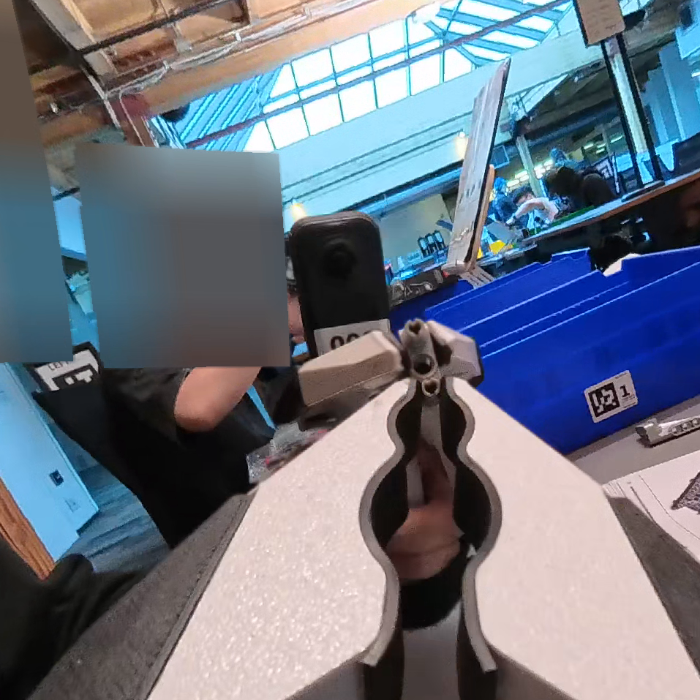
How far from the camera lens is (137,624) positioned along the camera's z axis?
0.073 metres

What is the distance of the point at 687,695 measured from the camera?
5.6 cm

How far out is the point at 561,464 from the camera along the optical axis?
9.6cm

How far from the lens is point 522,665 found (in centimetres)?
6.1

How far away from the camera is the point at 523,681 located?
0.060 meters

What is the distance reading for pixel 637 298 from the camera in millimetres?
429

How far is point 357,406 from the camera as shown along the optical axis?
18.4 centimetres

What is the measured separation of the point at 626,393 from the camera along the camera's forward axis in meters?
0.442
